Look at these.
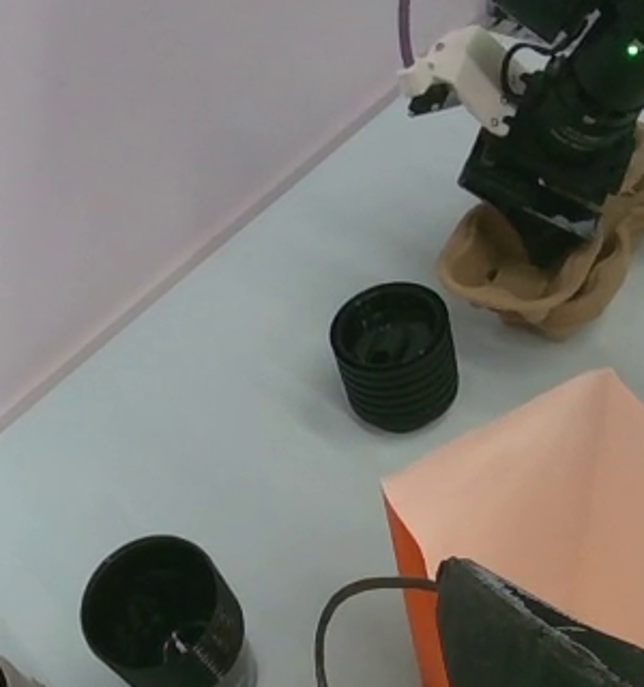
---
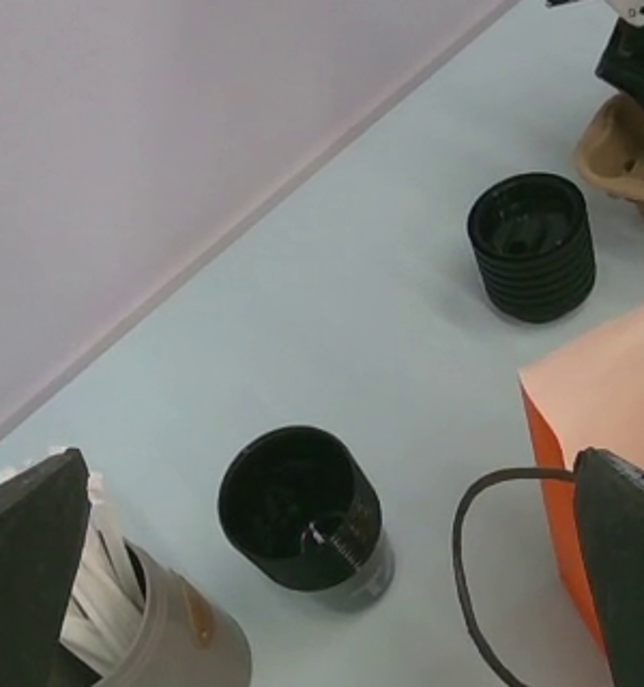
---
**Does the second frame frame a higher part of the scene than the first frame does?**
No

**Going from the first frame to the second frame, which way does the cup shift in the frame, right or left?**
Right

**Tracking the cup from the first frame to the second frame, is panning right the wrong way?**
No

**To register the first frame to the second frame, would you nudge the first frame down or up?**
Up

